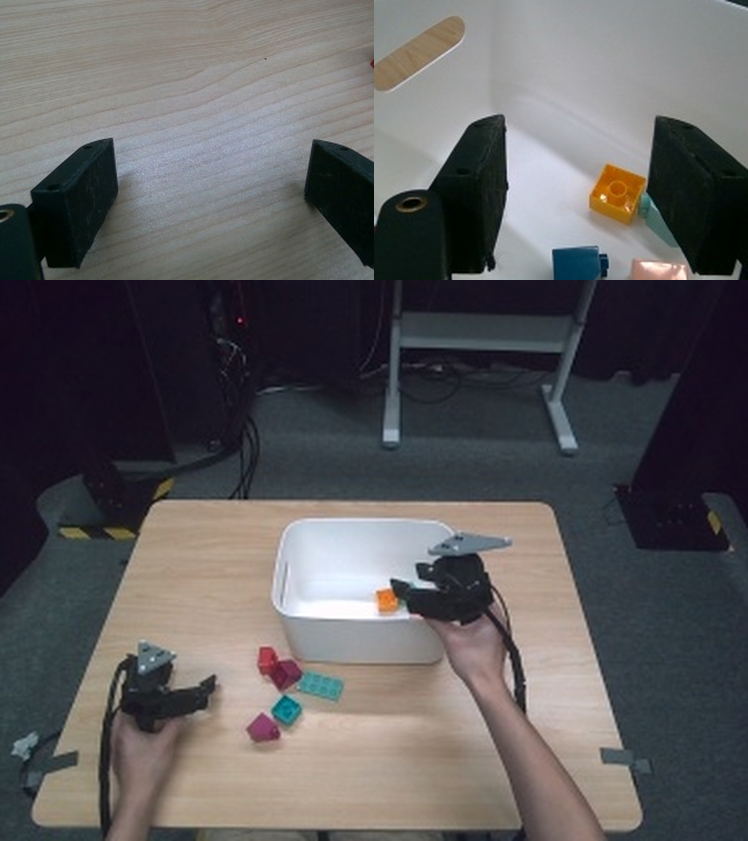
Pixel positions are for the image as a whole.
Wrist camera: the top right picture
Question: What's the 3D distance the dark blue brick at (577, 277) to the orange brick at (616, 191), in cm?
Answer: Estimated: 7.5 centimeters.

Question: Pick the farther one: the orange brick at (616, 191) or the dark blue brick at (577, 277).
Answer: The orange brick, I'd say.

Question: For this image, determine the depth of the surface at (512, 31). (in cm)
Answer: Depth: 29.2 centimeters.

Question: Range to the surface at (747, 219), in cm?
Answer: Around 7.5 centimeters.

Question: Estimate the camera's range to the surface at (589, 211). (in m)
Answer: 0.271 meters or so.

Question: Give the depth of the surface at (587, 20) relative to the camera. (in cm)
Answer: Looks like 24.5 centimeters.

